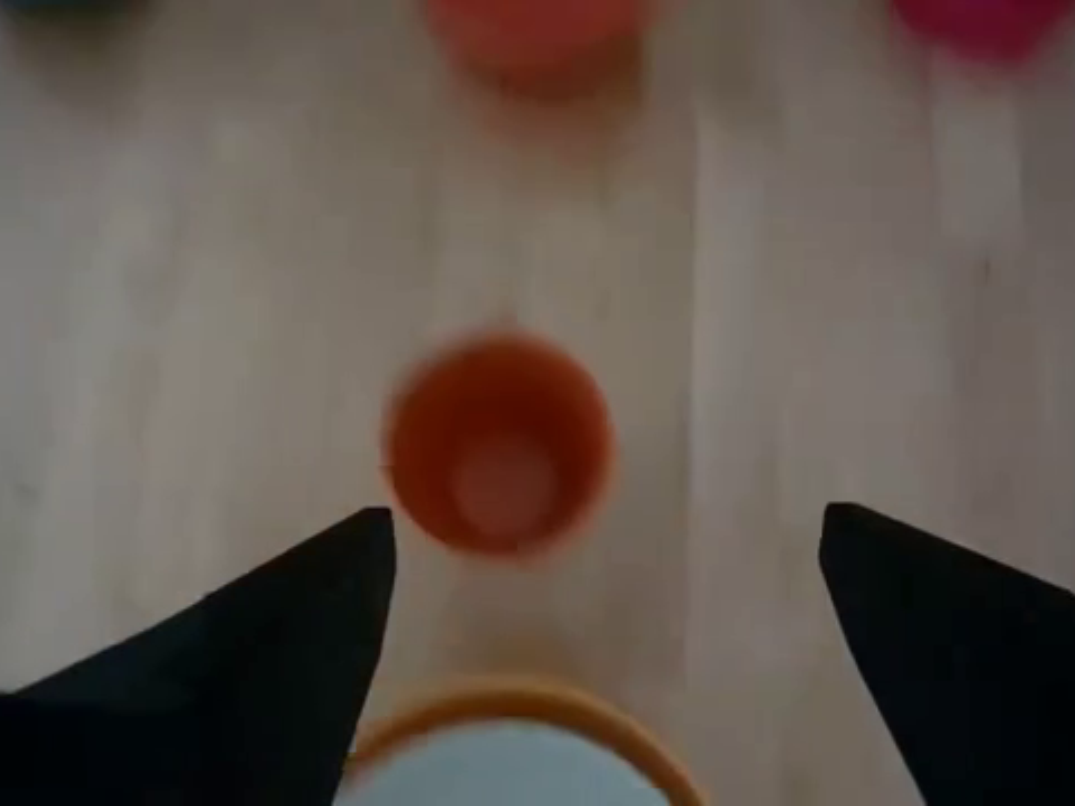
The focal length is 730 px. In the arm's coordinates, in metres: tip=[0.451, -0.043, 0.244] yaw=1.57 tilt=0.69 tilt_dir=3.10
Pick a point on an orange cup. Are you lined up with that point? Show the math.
Orange cup: at (498, 417)
Going straight down, the gripper lands at: (551, 623)
Gap right in the image: about -0.023 m
Gap up in the image: about 0.081 m
Image right, in the arm's axes = (cos(yaw), sin(yaw)) = (cos(1.57), sin(1.57)) = (0.001, 1.000)
Image up, in the arm's axes = (-sin(yaw), cos(yaw)) = (-1.000, 0.001)
Move = gap right * image right + gap up * image up = -0.023 * (0.001, 1.000) + 0.081 * (-1.000, 0.001) = (-0.081, -0.023) m
New position = tip + move = (0.451, -0.043) + (-0.081, -0.023) = (0.370, -0.066) m
Length of the move = sqrt((-0.081)^2 + (-0.023)^2) = 0.084 m
Lined up (within 0.02 m)? 0.084 >= 0.02, so no
